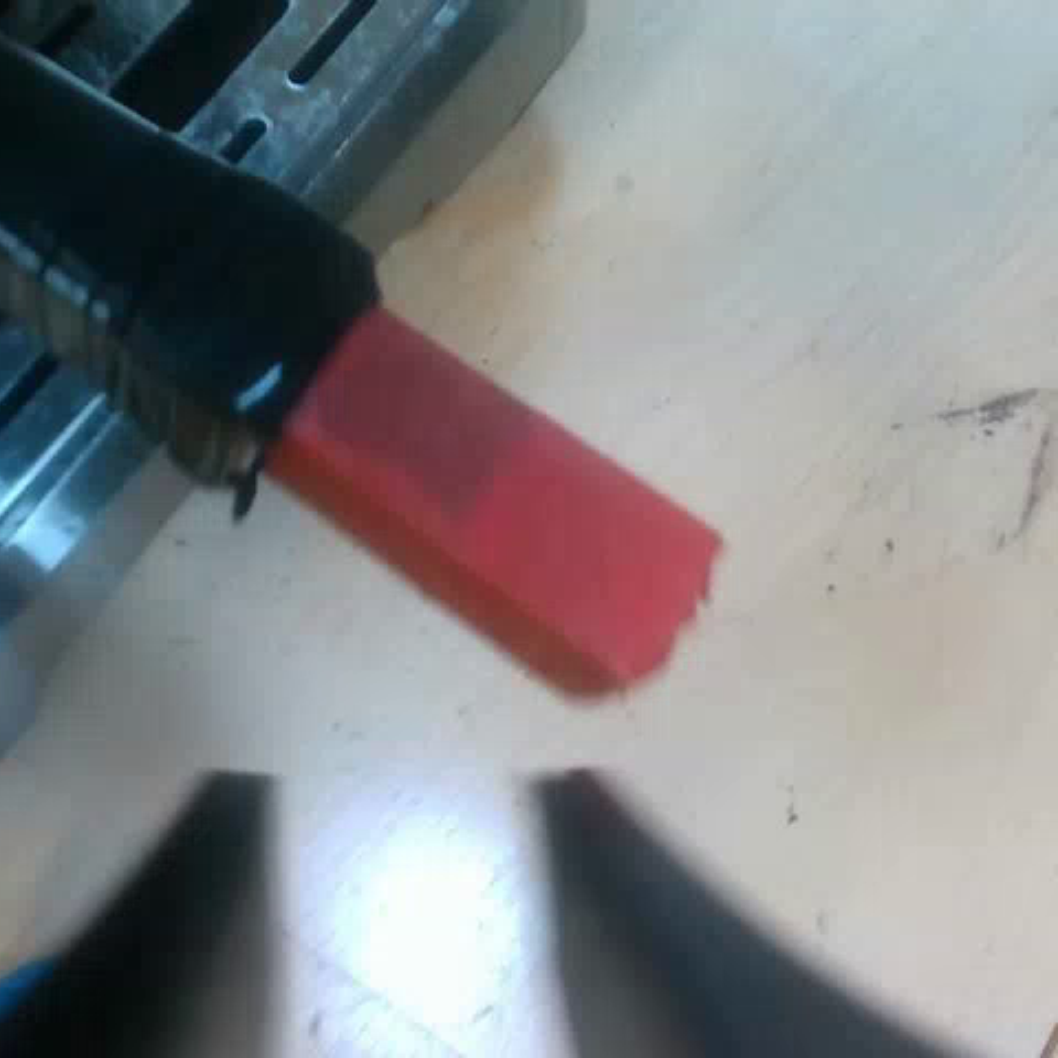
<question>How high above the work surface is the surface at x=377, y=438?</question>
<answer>The surface at x=377, y=438 is 19.2 cm above the work surface.</answer>
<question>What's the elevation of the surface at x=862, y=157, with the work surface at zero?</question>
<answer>Measured up from the work surface, the surface at x=862, y=157 is at 0.0 cm.</answer>
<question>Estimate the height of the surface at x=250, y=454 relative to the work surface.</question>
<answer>The surface at x=250, y=454 is 19.1 cm above the work surface.</answer>
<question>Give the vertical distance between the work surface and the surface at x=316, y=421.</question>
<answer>Relative to the work surface, the height of the surface at x=316, y=421 is 19.1 cm.</answer>
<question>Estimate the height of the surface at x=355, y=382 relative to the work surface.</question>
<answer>Measured up from the work surface, the surface at x=355, y=382 is at 19.4 cm.</answer>
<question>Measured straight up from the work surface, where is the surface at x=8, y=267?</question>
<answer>Measured up from the work surface, the surface at x=8, y=267 is at 18.8 cm.</answer>
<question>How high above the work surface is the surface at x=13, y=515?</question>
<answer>Relative to the work surface, the height of the surface at x=13, y=515 is 5.6 cm.</answer>
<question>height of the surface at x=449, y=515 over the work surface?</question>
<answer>Relative to the work surface, the height of the surface at x=449, y=515 is 19.1 cm.</answer>
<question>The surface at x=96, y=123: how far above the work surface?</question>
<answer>The surface at x=96, y=123 is 19.4 cm above the work surface.</answer>
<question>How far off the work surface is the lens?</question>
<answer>The camera is 32.2 cm above the work surface.</answer>
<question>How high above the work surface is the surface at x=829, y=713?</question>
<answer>Relative to the work surface, the height of the surface at x=829, y=713 is 0.0 cm.</answer>
